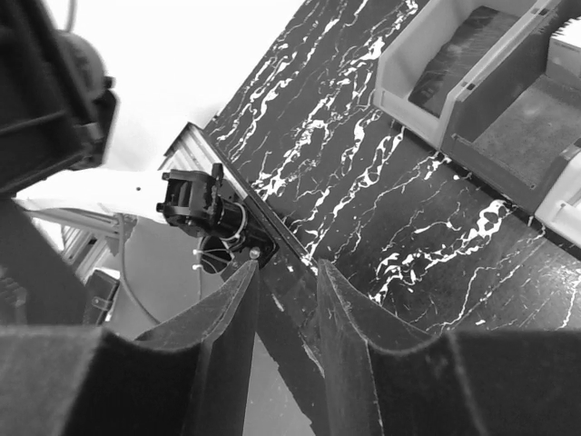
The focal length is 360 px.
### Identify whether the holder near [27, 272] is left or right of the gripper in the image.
left

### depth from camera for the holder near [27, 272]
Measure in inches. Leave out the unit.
5.7

